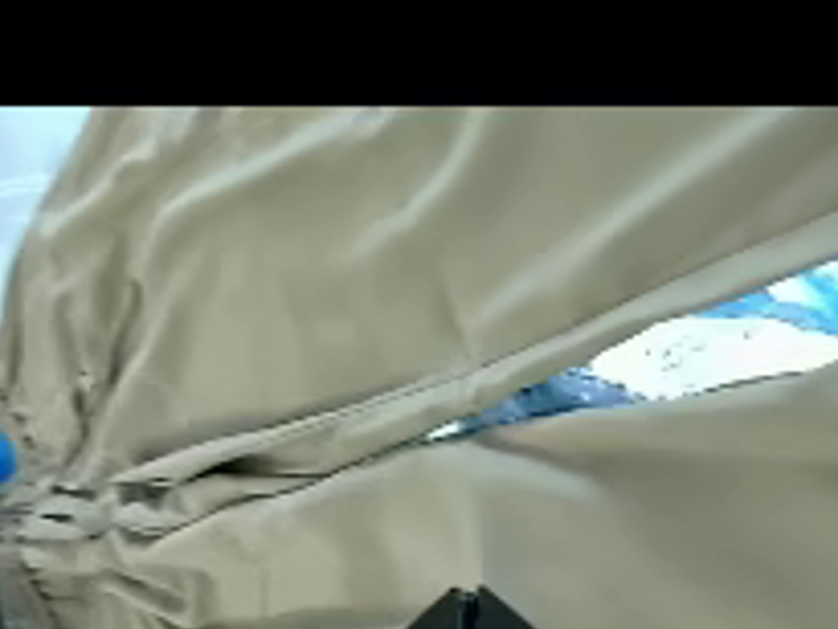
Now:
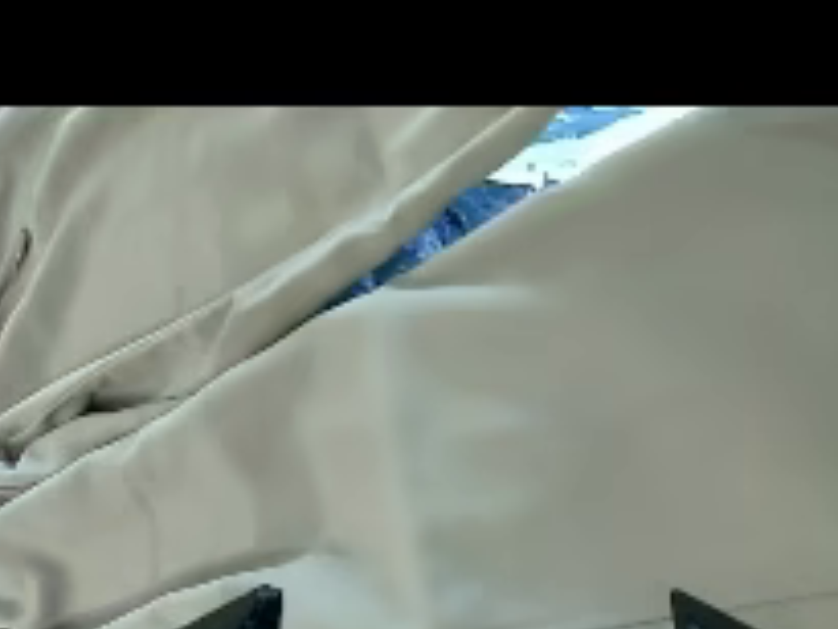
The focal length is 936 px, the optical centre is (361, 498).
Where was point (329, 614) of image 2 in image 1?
out of view
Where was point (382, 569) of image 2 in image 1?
out of view
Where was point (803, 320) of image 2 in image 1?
[761, 575]
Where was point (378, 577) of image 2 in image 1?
out of view
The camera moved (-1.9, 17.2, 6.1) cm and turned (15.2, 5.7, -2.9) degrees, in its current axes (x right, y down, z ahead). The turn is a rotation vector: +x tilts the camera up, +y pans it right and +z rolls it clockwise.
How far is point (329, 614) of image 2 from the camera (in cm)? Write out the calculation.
In image 1: out of view, so can't triangulate
Depth ≈ 39.4 cm
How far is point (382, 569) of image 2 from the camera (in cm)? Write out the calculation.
In image 1: out of view, so can't triangulate
Depth ≈ 37.1 cm
